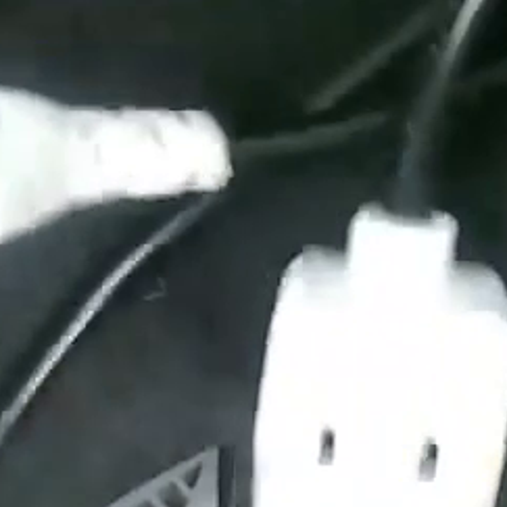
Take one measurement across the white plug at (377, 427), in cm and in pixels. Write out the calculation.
Actual size ~ 2.8 cm
Opposite edges: (257, 413), (505, 443)
Apparent size = sqrt((505 - 257)**2 + (443 - 413)**2) = 250 px
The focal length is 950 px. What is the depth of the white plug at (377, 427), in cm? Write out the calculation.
Distance from the camera = focal length * actual size / apparent size = 950 * 2.8 / 250 = 10.6 cm
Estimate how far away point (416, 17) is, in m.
0.109
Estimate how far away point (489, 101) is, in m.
0.114
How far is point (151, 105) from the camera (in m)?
0.114
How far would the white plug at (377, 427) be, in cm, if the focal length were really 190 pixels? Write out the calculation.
Distance from the camera = focal length * actual size / apparent size = 190 * 2.8 / 250 = 2.1 cm
